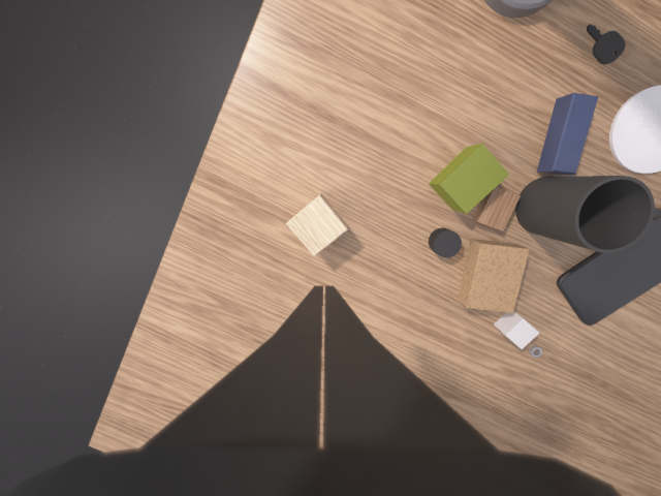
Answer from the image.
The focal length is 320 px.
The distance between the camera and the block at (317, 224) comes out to 32.4 cm.
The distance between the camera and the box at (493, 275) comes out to 35.1 cm.
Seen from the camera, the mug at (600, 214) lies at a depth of 32.2 cm.
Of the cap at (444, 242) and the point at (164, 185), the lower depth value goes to the cap at (444, 242).
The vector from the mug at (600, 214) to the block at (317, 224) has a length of 29.0 cm.
